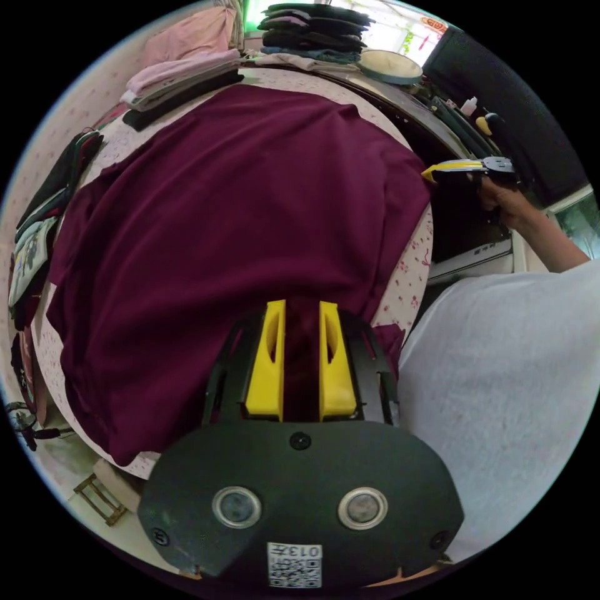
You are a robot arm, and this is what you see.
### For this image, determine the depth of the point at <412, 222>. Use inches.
10.0 inches

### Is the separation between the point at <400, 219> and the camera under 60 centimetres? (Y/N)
Y

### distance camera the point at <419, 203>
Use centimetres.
26.5 centimetres

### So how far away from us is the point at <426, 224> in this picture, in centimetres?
27.6 centimetres

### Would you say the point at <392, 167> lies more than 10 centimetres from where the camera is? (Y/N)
Y

